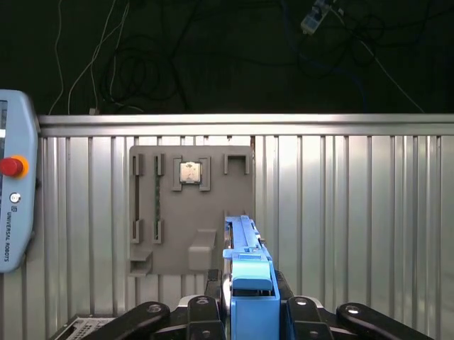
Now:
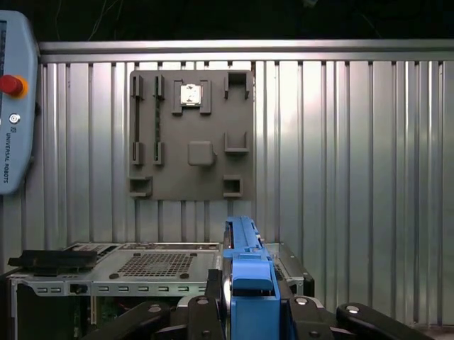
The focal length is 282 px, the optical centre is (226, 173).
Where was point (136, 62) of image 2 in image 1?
[136, 136]
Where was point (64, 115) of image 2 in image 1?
[64, 189]
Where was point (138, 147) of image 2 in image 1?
[138, 226]
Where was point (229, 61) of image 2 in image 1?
[228, 136]
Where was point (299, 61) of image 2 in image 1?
[298, 135]
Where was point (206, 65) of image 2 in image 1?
[206, 139]
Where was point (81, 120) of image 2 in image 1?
[81, 194]
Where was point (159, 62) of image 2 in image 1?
[159, 136]
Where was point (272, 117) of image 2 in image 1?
[271, 192]
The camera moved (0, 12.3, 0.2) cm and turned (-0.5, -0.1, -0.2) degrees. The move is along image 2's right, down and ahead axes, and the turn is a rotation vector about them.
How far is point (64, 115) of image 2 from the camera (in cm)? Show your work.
Same point in image 1: (64, 189)
Lens distortion: small
Corrected for the turn = (64, 189) rotated by (0.5, 0.1, 0.2) degrees = (65, 186)
Disparity in y = 186 - 115 = 71 px
Pixels from centre = 186 - 173 = 13 px
Depth = (focal length * move down - pixels from centre * move ahead) / disparity = (282 * 12.3 - 13 * 0.2) / 71 = (3468.6 - 2.6) / 71 = 3466 / 71 = 48.8 cm
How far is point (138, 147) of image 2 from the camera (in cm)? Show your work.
Same point in image 1: (138, 226)
Lens distortion: small
Corrected for the turn = (138, 226) rotated by (0.5, 0.1, 0.2) degrees = (138, 223)
Disparity in y = 223 - 147 = 76 px
Pixels from centre = 223 - 173 = 50 px
Depth = (focal length * move down - pixels from centre * move ahead) / disparity = (282 * 12.3 - 50 * 0.2) / 76 = (3468.6 - 10) / 76 = 3458.6 / 76 = 45.5 cm
